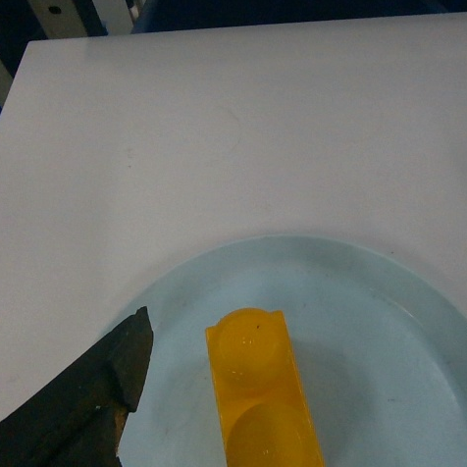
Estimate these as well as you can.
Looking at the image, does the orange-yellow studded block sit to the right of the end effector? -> nope
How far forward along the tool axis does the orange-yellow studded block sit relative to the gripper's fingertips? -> 1.0 centimeters
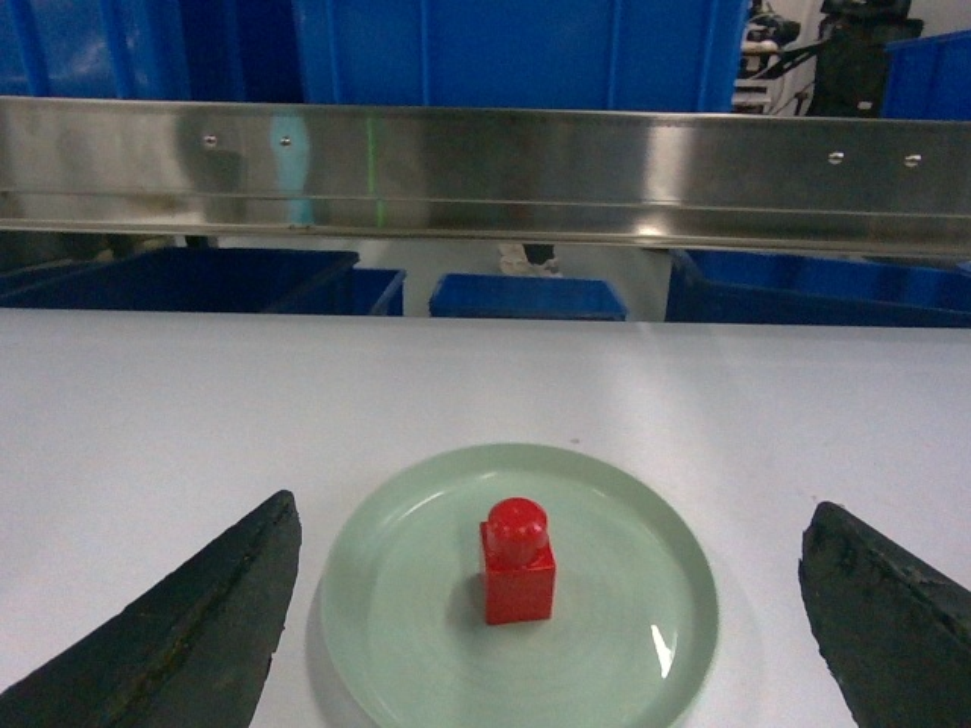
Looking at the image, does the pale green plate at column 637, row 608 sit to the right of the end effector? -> yep
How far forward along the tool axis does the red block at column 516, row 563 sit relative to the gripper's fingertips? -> 11.2 centimeters
